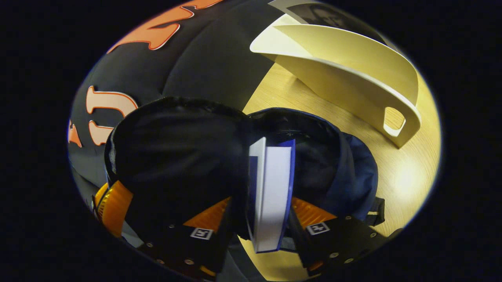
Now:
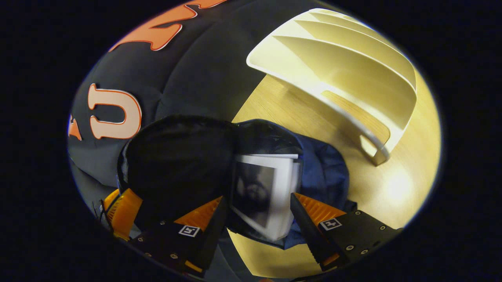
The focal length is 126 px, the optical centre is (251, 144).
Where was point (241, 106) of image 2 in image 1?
[245, 105]
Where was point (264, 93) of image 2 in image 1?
[269, 89]
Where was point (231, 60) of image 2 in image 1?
[231, 57]
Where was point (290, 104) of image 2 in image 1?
[297, 96]
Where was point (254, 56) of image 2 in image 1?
[257, 43]
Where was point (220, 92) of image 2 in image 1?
[222, 90]
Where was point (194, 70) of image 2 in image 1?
[194, 69]
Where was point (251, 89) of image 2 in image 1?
[254, 86]
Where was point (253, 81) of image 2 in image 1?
[255, 78]
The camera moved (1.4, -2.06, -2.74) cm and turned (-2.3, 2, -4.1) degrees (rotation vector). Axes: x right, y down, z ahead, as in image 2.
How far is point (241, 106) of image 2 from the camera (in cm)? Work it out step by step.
In image 1: (245, 105)
Lens distortion: too large to triangulate
Estimated depth ≈ 47.7 cm
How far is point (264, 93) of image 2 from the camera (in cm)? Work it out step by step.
In image 1: (269, 89)
Lens distortion: too large to triangulate
Estimated depth ≈ 40.0 cm
